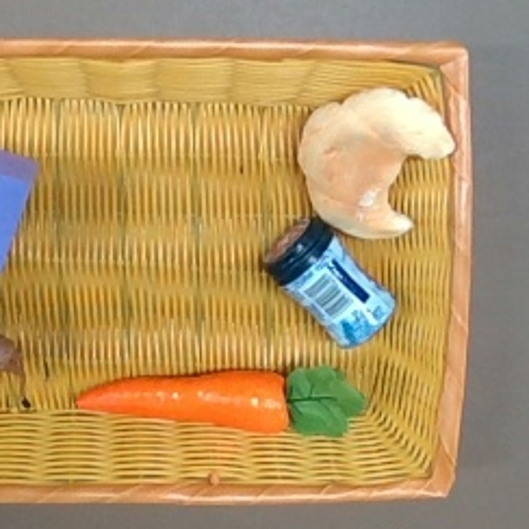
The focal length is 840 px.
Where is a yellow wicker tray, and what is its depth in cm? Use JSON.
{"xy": [161, 142], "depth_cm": 55.2}
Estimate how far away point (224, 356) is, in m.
0.578
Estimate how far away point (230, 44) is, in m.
0.479
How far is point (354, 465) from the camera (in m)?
0.553
